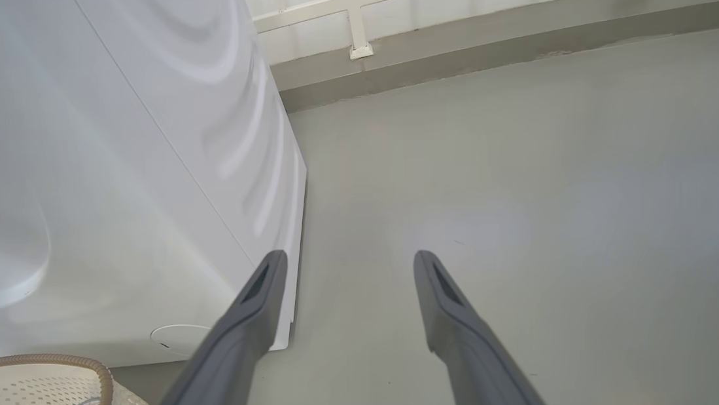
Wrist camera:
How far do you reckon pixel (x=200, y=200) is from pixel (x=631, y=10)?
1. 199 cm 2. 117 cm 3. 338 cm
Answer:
2. 117 cm
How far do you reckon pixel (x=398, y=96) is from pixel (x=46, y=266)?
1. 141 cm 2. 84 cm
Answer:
2. 84 cm
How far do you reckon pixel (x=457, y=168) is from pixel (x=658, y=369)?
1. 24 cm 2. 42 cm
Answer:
2. 42 cm
